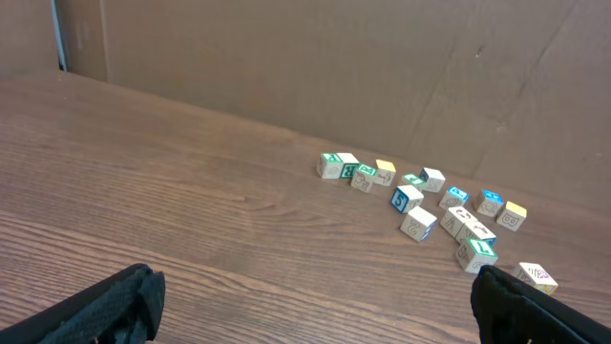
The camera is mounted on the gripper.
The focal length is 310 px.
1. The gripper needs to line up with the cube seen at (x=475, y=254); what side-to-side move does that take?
Right by 20.1 centimetres.
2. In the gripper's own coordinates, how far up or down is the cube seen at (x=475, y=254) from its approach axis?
Down by 17.5 centimetres.
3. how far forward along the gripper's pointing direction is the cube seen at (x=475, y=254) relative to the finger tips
21.5 centimetres.
